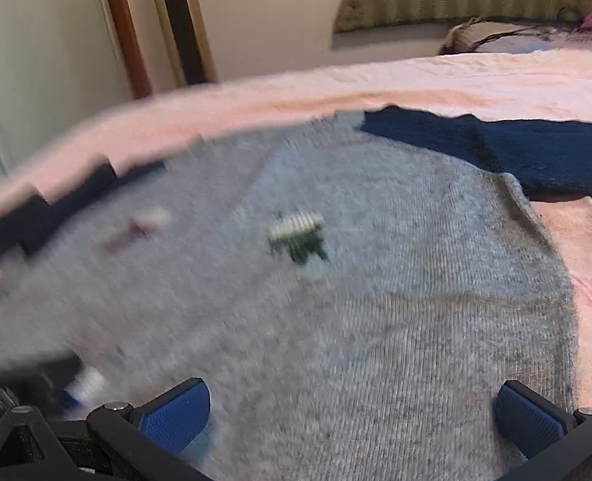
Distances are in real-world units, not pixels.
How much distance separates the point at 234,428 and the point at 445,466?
7.2cm

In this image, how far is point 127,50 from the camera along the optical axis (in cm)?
149.2

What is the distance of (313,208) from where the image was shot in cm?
26.0

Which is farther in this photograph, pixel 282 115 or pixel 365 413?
pixel 282 115

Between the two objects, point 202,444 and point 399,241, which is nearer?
point 202,444

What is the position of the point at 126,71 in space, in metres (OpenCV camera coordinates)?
(-0.680, -0.667, 1.536)

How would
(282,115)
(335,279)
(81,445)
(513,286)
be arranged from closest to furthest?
(81,445) < (513,286) < (335,279) < (282,115)

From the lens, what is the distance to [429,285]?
178 millimetres

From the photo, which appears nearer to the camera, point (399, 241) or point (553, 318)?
point (553, 318)

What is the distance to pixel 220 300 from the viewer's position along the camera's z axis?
20.4cm

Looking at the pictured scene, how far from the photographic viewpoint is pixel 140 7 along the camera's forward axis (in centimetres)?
141.2

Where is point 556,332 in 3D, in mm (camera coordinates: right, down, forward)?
(97, 33, 138)

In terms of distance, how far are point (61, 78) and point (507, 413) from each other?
1.457 metres

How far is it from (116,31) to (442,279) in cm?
169.5

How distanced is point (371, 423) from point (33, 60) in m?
1.350

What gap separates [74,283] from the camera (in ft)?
0.843

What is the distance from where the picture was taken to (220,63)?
1468mm

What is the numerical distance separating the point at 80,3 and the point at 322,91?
1259 millimetres

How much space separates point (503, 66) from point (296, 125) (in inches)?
12.30

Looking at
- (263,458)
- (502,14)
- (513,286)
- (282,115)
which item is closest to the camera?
(263,458)

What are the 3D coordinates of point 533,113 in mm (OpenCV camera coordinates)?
(202, -116, 328)

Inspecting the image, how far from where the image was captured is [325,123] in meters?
0.393

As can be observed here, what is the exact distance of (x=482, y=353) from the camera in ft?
0.462
